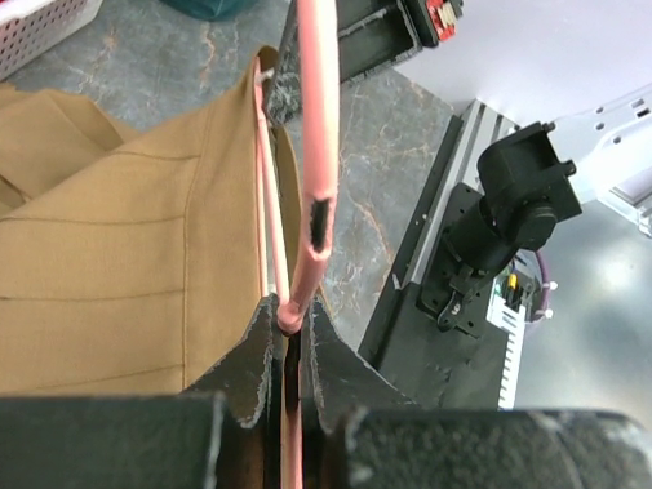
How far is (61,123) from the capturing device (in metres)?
0.371

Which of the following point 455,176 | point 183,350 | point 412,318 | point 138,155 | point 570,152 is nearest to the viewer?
point 183,350

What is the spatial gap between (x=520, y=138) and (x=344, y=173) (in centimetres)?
18.2

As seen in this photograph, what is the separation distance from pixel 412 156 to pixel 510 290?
19.2cm

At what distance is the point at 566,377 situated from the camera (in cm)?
50.8

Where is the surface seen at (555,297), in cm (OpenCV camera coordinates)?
(25.5, 5.9, 57.3)

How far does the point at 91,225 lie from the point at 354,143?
35.7 centimetres

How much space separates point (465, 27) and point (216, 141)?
52.2cm

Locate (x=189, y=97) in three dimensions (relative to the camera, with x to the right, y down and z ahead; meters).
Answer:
(-0.142, -0.152, 0.516)

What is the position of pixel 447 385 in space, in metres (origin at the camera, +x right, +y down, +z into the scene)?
(0.105, 0.122, 0.443)

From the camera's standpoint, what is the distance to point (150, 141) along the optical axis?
0.305 meters

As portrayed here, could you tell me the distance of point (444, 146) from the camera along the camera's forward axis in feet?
2.161

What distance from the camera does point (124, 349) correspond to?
0.264 meters

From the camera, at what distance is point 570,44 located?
2.198 ft

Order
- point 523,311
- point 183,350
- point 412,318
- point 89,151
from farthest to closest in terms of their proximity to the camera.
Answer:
point 523,311, point 412,318, point 89,151, point 183,350

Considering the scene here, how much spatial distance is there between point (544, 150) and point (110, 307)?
358 millimetres

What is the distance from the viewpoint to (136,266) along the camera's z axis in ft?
0.929

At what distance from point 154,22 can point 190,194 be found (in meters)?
0.364

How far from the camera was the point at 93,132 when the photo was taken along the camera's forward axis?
38.7 centimetres

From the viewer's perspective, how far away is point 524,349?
0.507 meters

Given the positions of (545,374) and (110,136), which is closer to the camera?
(110,136)

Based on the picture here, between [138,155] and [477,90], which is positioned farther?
[477,90]

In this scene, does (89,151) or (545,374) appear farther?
(545,374)
